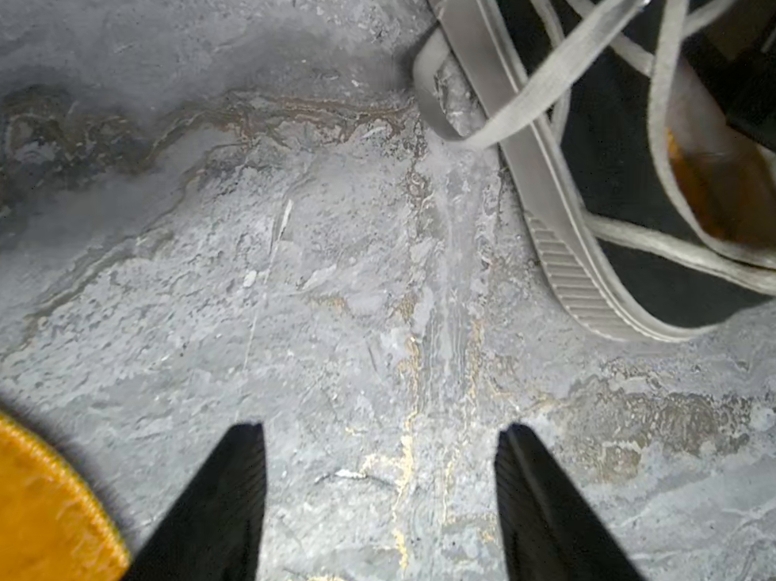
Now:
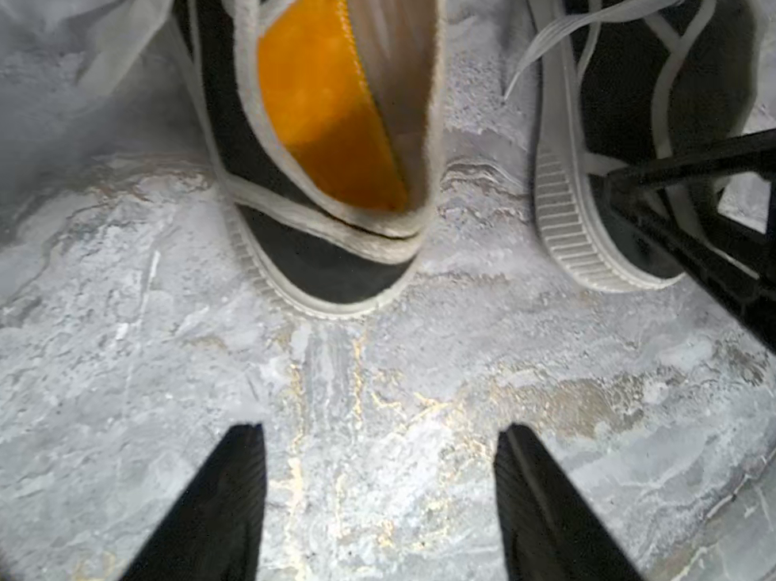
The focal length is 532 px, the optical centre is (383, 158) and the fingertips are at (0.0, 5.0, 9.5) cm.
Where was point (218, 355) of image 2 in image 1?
[341, 317]
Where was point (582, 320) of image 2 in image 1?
[697, 333]
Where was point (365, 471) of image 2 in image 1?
[475, 459]
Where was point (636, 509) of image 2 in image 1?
[735, 538]
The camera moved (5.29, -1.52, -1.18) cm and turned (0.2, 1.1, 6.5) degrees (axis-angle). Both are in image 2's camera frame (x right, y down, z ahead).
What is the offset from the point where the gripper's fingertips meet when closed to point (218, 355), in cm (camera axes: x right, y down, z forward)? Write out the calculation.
In image 1: (341, 317)
Lens distortion: small
Corrected for the turn = (341, 317) rotated by (-0.2, -1.1, -6.5) degrees = (349, 324)
Parallax in x = 349 - 218 = 131 px
Pixels from centre = 349 - 383 = -34 px
Depth = (focal length * move right - pixels from centre * move ahead) / parallax = (532 * 5.29 - (-34) * (-1.18)) / 131 = (2814.28 - 40.12) / 131 = 2774.16 / 131 = 21.2 cm
Right of the camera ~ -6.5 cm
Down from the camera ~ 7.3 cm
Offset = (right, down, depth) - fingertips = (-6.5, 7.3, 21.2) - (0.0, 5.0, 9.5) = (-6.5, 2.3, 11.7) cm
Is that point where the fingertips would close? no
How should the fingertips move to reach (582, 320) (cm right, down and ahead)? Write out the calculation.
In image 1: (697, 333)
Lens distortion: small
Corrected for the turn = (697, 333) rotated by (-0.2, -1.1, -6.5) degrees = (701, 297)
Parallax in x = 701 - 582 = 119 px
Pixels from centre = 701 - 383 = 318 px
Depth = (focal length * move right - pixels from centre * move ahead) / parallax = (532 * 5.29 - 318 * (-1.18)) / 119 = (2814.28 - (-375.24)) / 119 = 3189.52 / 119 = 26.8 cm
Right of the camera ~ 10.0 cm
Down from the camera ~ 7.7 cm
Offset = (right, down, depth) - fingertips = (10.0, 7.7, 26.8) - (0.0, 5.0, 9.5) = (10.0, 2.7, 17.3) cm
Is that point where the fingertips would close? no
